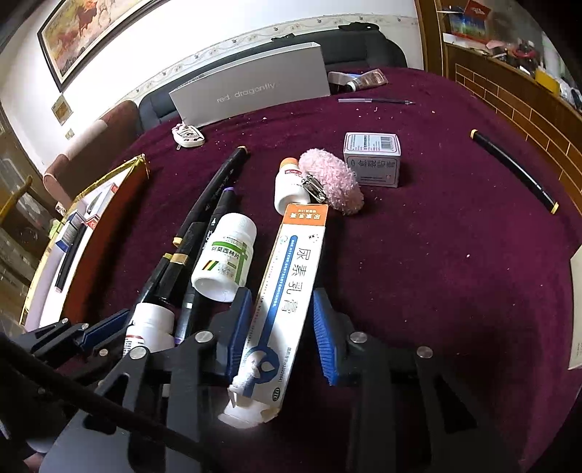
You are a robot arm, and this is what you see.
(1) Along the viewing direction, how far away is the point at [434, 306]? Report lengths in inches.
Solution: 4 in
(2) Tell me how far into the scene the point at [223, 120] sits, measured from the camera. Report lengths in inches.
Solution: 15 in
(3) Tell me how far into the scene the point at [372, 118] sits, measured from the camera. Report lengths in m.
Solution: 0.25 m
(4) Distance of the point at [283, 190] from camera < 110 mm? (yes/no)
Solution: no
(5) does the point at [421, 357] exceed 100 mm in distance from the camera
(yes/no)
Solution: no
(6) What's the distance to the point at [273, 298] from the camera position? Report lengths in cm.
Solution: 11 cm
